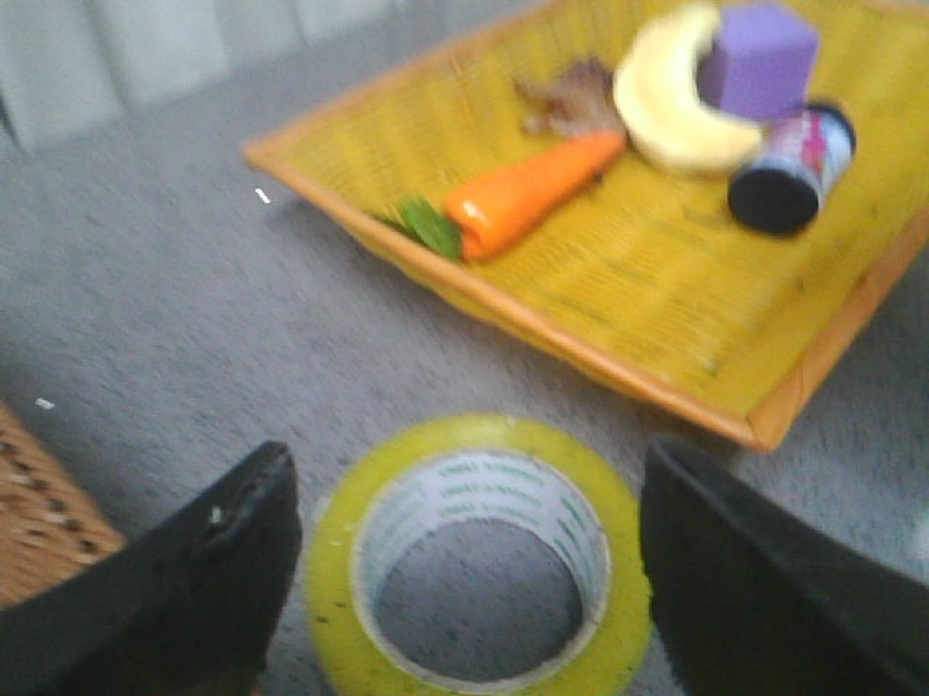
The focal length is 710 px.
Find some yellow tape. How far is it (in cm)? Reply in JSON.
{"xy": [524, 474], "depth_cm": 26.0}
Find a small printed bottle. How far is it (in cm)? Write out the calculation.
Position in the image: (778, 192)
Opposite edges: (749, 227), (841, 113)
Apparent size = sqrt((841 - 749)^2 + (227 - 113)^2) = 146 px
True size ≈ 8.5 cm
Distance from the camera = focal length * true size / apparent size = 710 * 8.5 / 146 = 41.3 cm
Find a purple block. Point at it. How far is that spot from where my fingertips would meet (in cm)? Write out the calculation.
Where the fingertips would meet: pixel (462, 522), depth ≈ 11.6 cm
Purple block: pixel (756, 71), depth ≈ 45.5 cm
Forward = object depth - fingertip depth = 45.5 - 11.6 = 33.9 cm
Right of the fingertips ≈ 18.4 cm
Down from the fingertips ≈ -18.9 cm
Distance = sqrt(forward^2 + right^2 + down^2) = sqrt(33.9^2 + 18.4^2 + (-18.9)^2) = 43.0 cm
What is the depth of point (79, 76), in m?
0.493
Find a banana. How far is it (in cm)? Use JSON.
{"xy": [678, 131], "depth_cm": 43.8}
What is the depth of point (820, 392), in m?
0.342
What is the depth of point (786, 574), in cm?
7.3
